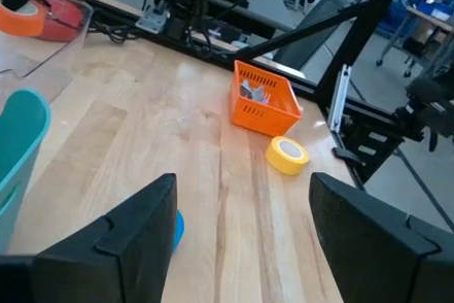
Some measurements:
1. Ranking the objects by how close they appear to the image's bottom edge, closest first, does the orange-red tape roll @ 20,24 rank above the yellow tape @ 287,157?
No.
2. To approach the yellow tape @ 287,157 from the side away from the orange-red tape roll @ 20,24, do I come in from the left or right, in the camera view?
Right.
3. Suppose the photo is turned upside down. Does the yellow tape @ 287,157 end up nearer the top than the orange-red tape roll @ 20,24?
Yes.
4. To put the orange-red tape roll @ 20,24 at the image centre by sliding the object itself, should it move right or left?
Right.
